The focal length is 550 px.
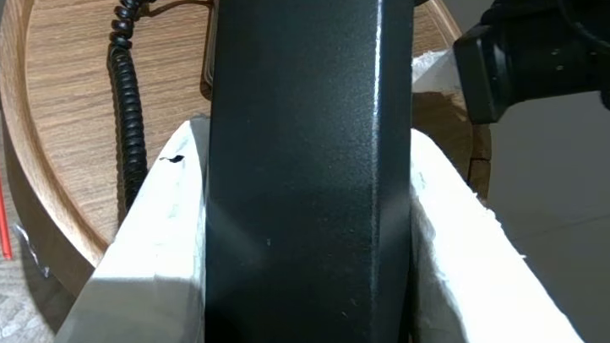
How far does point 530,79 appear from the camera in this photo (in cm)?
34.5

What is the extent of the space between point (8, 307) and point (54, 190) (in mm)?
618

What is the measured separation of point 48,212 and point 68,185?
0.021 metres

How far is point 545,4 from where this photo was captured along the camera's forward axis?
0.334m

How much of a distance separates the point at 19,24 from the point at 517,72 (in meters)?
0.329

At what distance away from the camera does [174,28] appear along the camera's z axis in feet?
1.357

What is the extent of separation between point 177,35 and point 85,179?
13.5cm

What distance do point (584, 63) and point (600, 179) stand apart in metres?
0.679

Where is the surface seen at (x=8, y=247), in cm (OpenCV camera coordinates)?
(-49.3, 12.7, 86.5)

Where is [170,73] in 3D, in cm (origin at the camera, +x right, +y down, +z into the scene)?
(-10.1, -7.3, 40.1)

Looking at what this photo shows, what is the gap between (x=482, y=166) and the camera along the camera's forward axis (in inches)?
19.74

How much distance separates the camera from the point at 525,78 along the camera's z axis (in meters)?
0.346

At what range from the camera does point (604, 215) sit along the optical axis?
37.02 inches

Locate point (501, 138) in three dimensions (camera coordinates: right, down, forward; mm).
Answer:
(355, -60, 1048)

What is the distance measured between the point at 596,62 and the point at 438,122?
0.183 metres

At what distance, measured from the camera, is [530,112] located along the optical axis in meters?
0.989

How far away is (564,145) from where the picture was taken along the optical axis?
960mm

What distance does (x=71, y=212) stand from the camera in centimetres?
34.0
